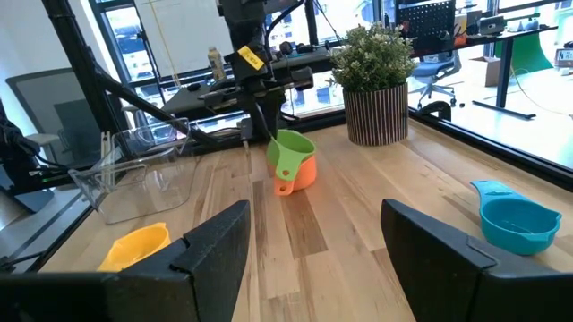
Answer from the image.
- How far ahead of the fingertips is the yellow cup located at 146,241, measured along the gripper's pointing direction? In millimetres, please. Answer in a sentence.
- The approach-axis offset between the TCP and the yellow cup located at 146,241 is 226 millimetres.
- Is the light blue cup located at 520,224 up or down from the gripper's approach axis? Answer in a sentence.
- In the tool frame, the vertical direction toward the light blue cup located at 520,224 is down.
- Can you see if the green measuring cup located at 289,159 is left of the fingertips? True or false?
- True.
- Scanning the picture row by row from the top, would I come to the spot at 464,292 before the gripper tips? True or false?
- False.
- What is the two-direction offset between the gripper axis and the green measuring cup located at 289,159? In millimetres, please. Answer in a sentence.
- The alignment correction needed for the green measuring cup located at 289,159 in gripper coordinates is 15 millimetres left and 94 millimetres down.
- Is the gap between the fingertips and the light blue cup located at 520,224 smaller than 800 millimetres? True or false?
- True.
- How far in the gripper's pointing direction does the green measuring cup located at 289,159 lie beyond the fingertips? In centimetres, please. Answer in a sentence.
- Along the gripper's pointing direction, the green measuring cup located at 289,159 lies ahead of the fingertips by 31.7 centimetres.
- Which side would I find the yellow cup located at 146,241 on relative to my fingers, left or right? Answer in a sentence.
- With respect to the fingers, the yellow cup located at 146,241 is located on the left.
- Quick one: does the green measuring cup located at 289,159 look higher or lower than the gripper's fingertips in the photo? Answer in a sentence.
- In the photo, the green measuring cup located at 289,159 appears higher than the gripper's fingertips.
